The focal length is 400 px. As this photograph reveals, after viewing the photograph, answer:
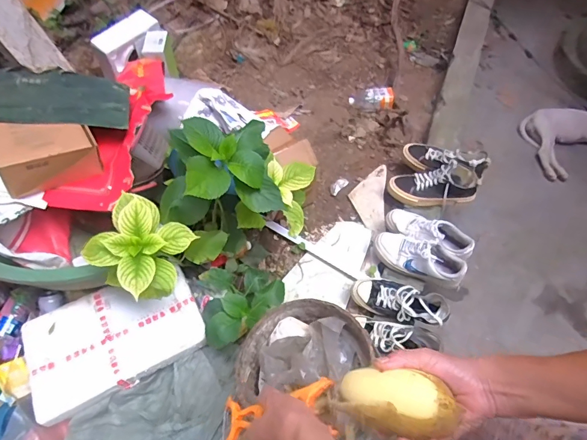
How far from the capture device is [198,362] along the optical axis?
1081mm

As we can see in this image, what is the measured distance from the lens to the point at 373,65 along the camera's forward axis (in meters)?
1.711

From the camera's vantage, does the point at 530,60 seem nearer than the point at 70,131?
No

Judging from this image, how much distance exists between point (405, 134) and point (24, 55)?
128.1 centimetres

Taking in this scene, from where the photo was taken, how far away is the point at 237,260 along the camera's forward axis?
1.245 meters

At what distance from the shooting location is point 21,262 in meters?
1.021

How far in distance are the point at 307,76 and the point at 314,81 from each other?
0.044 m

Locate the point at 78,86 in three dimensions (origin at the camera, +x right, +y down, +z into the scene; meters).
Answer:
(-0.627, -0.388, 1.156)

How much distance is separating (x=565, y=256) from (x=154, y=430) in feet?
4.775

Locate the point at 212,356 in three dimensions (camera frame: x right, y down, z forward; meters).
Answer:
(-0.223, 0.375, 1.085)

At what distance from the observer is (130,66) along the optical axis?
1.375 metres

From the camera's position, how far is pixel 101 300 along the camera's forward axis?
1.102m

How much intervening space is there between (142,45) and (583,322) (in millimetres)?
1813

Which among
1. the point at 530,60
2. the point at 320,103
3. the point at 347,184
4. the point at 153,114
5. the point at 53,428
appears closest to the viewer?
the point at 53,428

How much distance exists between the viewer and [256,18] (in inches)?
70.01

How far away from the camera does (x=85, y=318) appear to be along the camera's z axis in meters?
1.075

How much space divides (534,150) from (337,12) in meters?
1.047

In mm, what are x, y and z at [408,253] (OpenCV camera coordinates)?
(335, 98, 1159)

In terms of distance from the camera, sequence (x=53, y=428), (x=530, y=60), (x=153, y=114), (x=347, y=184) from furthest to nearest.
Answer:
(x=530, y=60)
(x=347, y=184)
(x=153, y=114)
(x=53, y=428)

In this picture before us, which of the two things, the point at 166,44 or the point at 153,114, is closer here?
the point at 153,114

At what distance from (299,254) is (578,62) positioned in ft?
5.038

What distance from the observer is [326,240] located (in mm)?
1312

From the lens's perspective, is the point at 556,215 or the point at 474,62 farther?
the point at 474,62
